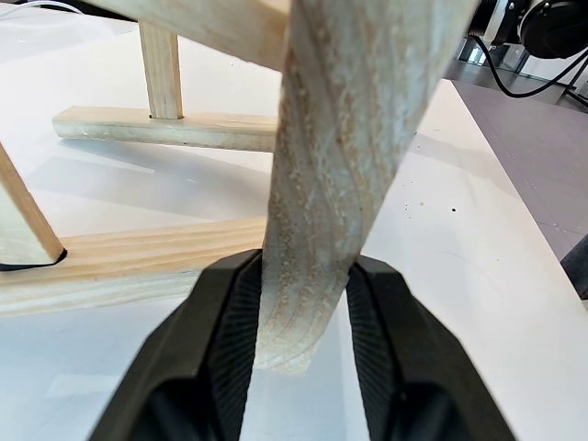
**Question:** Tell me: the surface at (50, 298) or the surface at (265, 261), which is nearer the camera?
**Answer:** The surface at (265, 261).

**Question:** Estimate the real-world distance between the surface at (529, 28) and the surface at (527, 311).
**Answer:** Approximately 279mm.

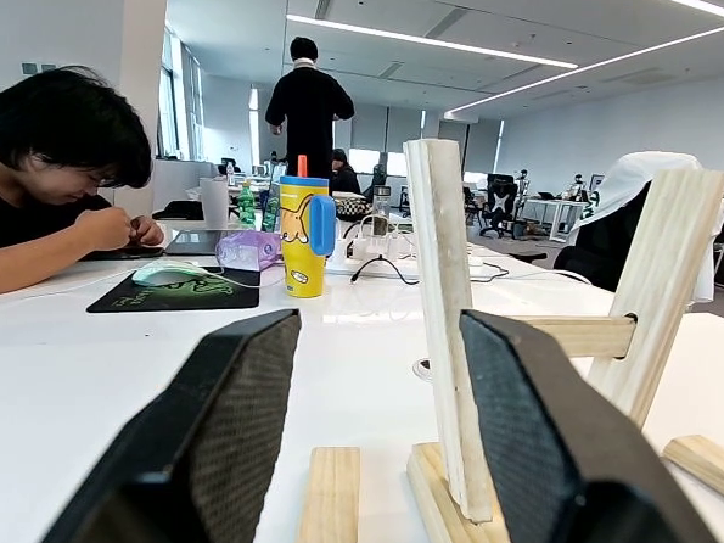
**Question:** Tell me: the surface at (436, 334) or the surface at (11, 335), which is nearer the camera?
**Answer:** The surface at (436, 334).

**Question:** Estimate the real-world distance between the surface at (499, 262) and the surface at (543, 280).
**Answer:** Approximately 173mm.

